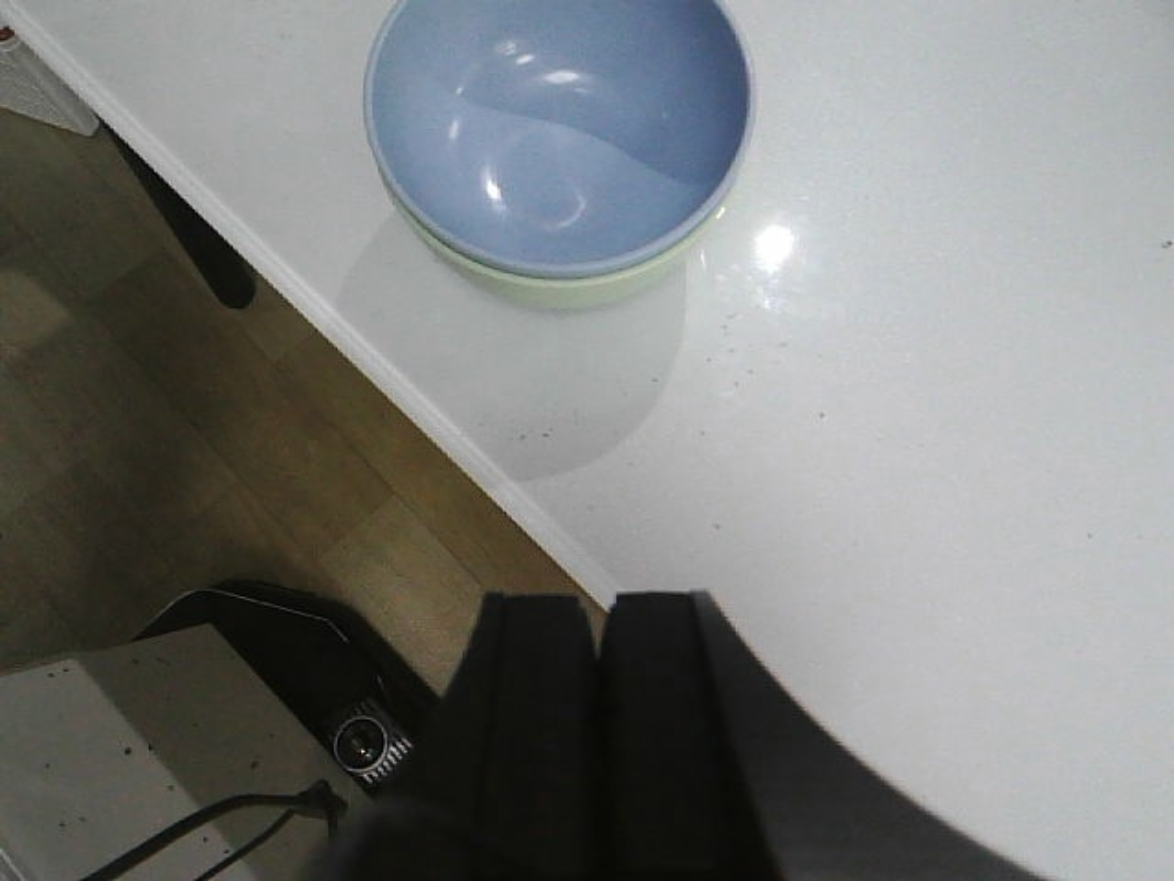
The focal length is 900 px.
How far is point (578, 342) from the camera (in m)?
0.359
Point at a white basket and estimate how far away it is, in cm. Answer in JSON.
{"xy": [33, 92], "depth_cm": 124.9}
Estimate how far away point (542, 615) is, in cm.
10.4
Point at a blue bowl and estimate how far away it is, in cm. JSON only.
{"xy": [560, 138], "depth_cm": 37.0}
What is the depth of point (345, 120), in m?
0.396
